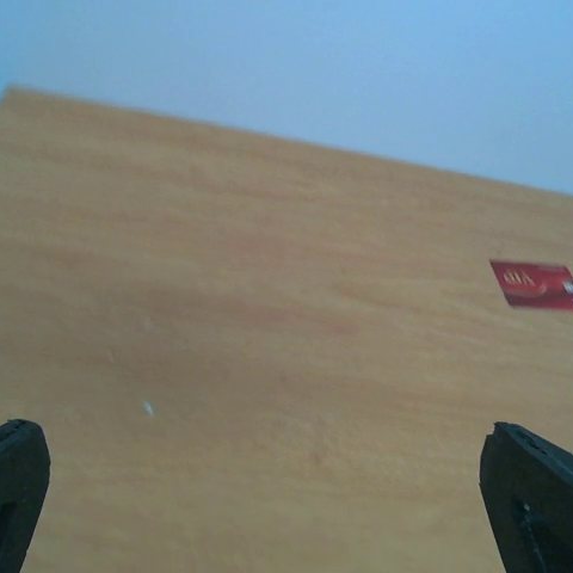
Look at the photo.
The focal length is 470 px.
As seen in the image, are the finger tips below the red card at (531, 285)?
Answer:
yes
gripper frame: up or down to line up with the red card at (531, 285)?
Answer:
down
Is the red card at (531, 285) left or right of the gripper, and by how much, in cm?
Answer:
24.0 cm to the right
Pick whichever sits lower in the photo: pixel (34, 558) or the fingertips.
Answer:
pixel (34, 558)
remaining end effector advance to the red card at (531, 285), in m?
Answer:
0.311 m
